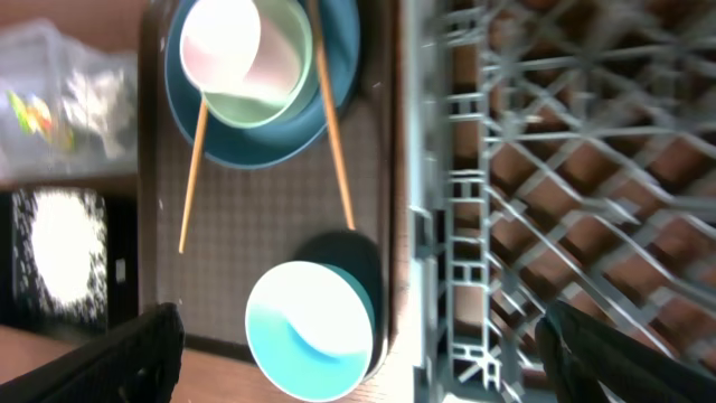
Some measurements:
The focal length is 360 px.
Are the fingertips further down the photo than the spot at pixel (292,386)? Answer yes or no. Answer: no
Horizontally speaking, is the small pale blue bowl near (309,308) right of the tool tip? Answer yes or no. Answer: no
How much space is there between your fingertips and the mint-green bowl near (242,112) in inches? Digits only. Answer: 11.1
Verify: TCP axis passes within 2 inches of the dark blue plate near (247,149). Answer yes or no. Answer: no
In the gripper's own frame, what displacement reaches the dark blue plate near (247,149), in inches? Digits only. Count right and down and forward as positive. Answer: [-4.2, 1.3, 10.8]
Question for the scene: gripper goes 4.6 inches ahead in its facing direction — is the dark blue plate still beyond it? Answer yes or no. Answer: yes
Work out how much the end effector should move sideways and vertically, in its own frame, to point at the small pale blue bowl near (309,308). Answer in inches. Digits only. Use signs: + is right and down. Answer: [-1.8, 6.8]
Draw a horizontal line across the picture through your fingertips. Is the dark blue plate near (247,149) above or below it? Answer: above
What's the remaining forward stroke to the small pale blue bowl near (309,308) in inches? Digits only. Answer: 8.2
